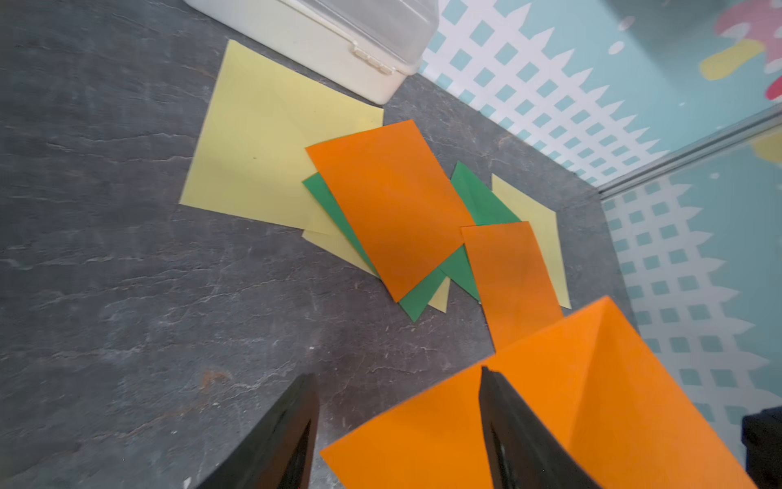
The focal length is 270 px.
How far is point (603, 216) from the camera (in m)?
0.707
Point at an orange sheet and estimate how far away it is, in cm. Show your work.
Location: (403, 208)
Opposite edges: (359, 133), (437, 266)
Span in pixels = √((437 − 359)² + (266 − 133)²) = 154 px
Real span ≈ 19.0 cm
Depth = focal length × real span ÷ span in pixels = 270 × 19.0 ÷ 154 = 33.3 cm
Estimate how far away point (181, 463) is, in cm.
18.1
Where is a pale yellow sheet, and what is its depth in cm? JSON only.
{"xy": [273, 113], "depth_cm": 29.8}
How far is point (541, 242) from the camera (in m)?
0.507
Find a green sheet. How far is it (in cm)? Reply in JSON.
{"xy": [487, 209], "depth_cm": 45.0}
